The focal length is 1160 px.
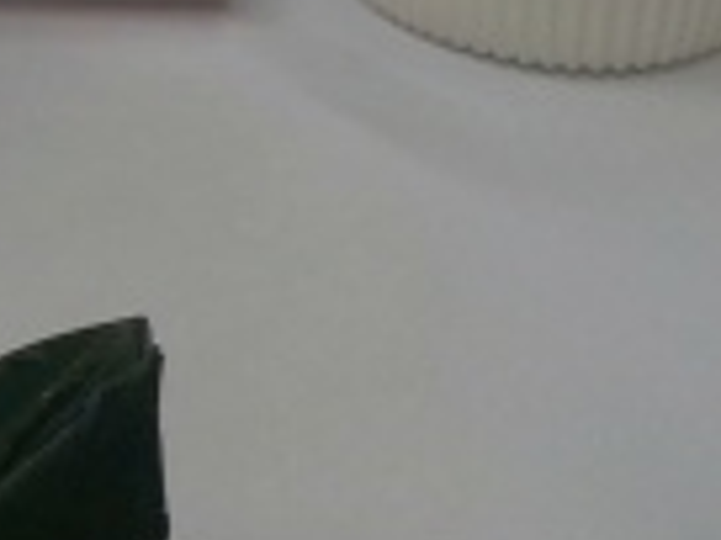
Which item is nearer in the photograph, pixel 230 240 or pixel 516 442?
pixel 516 442

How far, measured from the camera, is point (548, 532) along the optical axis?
20.2 centimetres

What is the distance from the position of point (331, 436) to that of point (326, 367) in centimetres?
2.1

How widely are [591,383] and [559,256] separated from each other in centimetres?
4.4

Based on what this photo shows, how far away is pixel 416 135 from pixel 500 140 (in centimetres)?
2.3

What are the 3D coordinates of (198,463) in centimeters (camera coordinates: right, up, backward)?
(-2.9, -3.6, -22.1)

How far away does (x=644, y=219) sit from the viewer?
279 millimetres

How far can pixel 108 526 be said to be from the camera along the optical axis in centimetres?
8.4

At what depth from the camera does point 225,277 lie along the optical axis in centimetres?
26.7

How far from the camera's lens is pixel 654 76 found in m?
0.339

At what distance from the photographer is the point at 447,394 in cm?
23.3

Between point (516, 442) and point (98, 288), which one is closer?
point (516, 442)

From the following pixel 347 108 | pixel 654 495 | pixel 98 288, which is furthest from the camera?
pixel 347 108

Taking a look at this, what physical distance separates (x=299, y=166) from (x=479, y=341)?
82 mm

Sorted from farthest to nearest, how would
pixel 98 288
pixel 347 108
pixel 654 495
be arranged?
pixel 347 108, pixel 98 288, pixel 654 495

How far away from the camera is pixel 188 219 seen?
11.26 inches

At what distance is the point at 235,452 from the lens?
22.2 centimetres

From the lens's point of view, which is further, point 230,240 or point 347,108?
point 347,108

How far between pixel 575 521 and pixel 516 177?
116 mm

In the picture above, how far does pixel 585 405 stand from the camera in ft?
0.746

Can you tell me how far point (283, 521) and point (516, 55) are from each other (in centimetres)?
18.0

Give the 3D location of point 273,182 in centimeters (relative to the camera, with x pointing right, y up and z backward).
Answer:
(-2.1, 2.2, -29.7)

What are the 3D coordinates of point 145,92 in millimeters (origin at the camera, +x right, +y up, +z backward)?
(-59, 50, -338)
